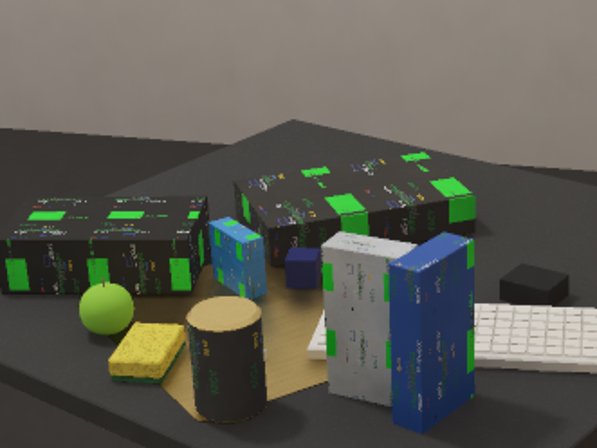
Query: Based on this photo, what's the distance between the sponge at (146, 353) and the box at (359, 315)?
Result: Approximately 0.8 feet
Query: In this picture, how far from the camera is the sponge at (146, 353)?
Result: Approximately 4.7 feet
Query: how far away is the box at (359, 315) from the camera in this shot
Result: Approximately 4.4 feet
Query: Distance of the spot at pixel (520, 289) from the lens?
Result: Approximately 5.1 feet
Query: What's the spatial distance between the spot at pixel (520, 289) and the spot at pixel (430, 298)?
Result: Approximately 1.0 feet
